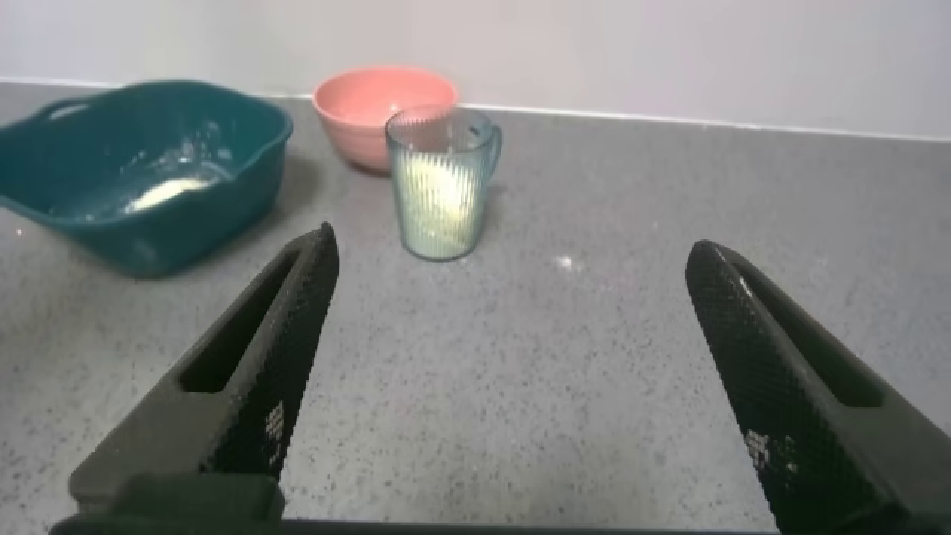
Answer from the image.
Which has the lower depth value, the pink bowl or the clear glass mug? The clear glass mug
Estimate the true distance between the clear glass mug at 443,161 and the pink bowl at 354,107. Approximately 0.242 m
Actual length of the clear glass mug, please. Approximately 0.129 m
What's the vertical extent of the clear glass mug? Approximately 0.109 m
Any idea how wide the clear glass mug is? Approximately 0.074 m
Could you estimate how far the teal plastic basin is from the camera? Approximately 0.474 m
